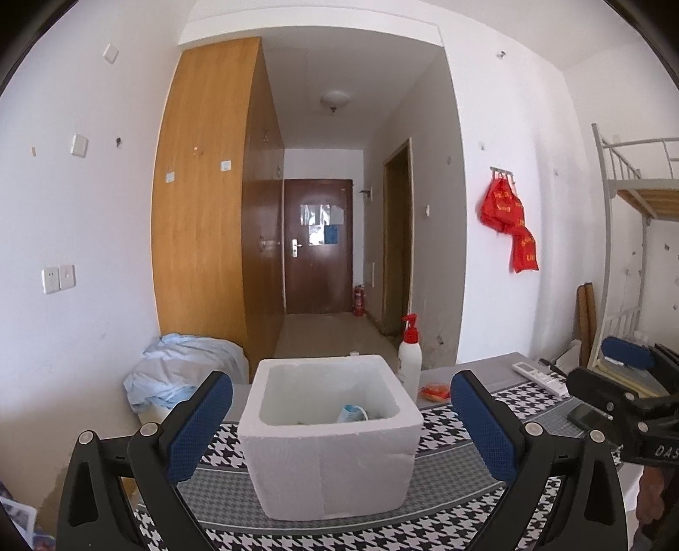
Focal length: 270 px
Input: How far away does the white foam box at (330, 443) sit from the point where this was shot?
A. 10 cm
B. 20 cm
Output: B
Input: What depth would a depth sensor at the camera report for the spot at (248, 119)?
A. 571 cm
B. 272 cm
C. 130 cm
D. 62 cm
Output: C
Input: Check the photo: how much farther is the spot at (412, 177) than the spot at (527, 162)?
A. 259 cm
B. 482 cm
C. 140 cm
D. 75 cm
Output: D
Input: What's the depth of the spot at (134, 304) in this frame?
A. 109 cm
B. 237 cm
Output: A
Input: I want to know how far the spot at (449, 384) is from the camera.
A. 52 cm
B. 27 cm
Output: A
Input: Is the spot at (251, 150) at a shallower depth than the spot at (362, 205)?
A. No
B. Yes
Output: B
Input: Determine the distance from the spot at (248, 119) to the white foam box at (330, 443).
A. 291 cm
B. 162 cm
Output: B
